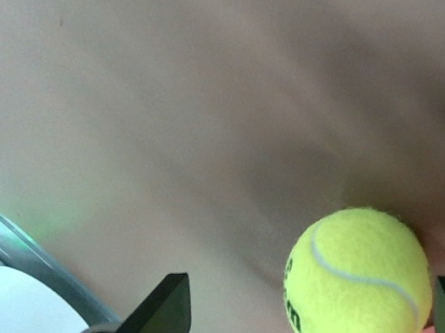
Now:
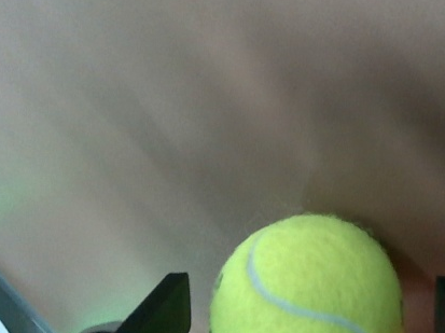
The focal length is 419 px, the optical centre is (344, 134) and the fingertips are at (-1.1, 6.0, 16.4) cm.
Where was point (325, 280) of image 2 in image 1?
[372, 255]
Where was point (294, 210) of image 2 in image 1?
[337, 205]
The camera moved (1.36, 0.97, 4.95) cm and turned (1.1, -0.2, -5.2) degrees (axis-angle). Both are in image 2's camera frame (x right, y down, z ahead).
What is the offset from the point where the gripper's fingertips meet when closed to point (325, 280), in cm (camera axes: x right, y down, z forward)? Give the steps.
Same point in image 1: (372, 255)
Lens distortion: small
Without the rotation = (372, 255) rotated by (-1.1, 0.2, 5.2) degrees = (362, 266)
Disparity in x = 362 - 325 = 37 px
Pixels from centre = 362 - 344 = 18 px
Depth = (focal length × move right - pixels from centre × move ahead) / disparity = (419 × 1.36 - 18 × 4.95) / 37 = (569.84 - 89.1) / 37 = 480.74 / 37 = 13.0 cm
Right of the camera = (x - centre x) × depth / focal length = (325 - 344) × 13.0 / 419 = -0.6 cm
Down from the camera = (y - centre y) × depth / focal length = (280 - 134) × 13.0 / 419 = 4.5 cm
From the fingertips = (right, down, depth) - fingertips = (-0.6, 4.5, 13.0) - (-1.1, 6.0, 16.4) = (0.5, -1.5, -3.4) cm
Between the fingers? maybe
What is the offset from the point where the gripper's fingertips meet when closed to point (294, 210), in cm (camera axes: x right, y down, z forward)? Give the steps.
Same point in image 1: (337, 205)
Lens distortion: small
Without the rotation = (337, 205) rotated by (-1.1, 0.2, 5.2) degrees = (332, 212)
Disparity in x = 332 - 294 = 38 px
Pixels from centre = 332 - 344 = -12 px
Depth = (focal length × move right - pixels from centre × move ahead) / disparity = (419 × 1.36 - (-12) × 4.95) / 38 = (569.84 - (-59.4)) / 38 = 629.24 / 38 = 16.6 cm
Right of the camera = (x - centre x) × depth / focal length = (294 - 344) × 16.6 / 419 = -2.0 cm
Down from the camera = (y - centre y) × depth / focal length = (210 - 134) × 16.6 / 419 = 3.0 cm
From the fingertips = (right, down, depth) - fingertips = (-2.0, 3.0, 16.6) - (-1.1, 6.0, 16.4) = (-0.9, -3.0, 0.2) cm
Between the fingers? no
